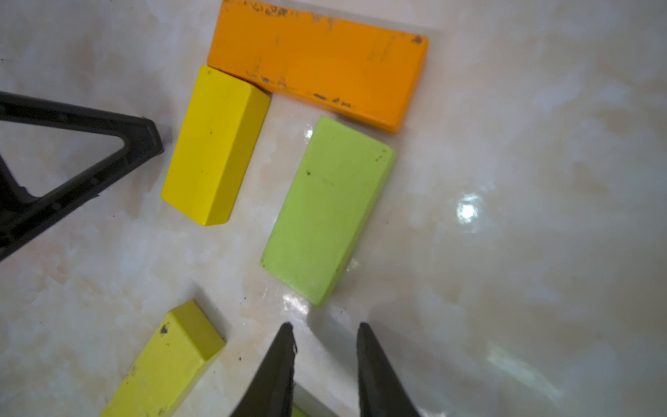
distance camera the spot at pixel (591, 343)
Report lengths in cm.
7.8 centimetres
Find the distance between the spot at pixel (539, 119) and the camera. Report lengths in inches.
3.2 inches
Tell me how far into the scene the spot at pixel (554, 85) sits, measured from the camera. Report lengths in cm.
8.0 centimetres
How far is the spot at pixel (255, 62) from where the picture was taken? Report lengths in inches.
3.8 inches
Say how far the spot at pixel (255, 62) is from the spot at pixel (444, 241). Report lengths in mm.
99 millimetres
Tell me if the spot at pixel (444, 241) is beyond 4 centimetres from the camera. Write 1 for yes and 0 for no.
1
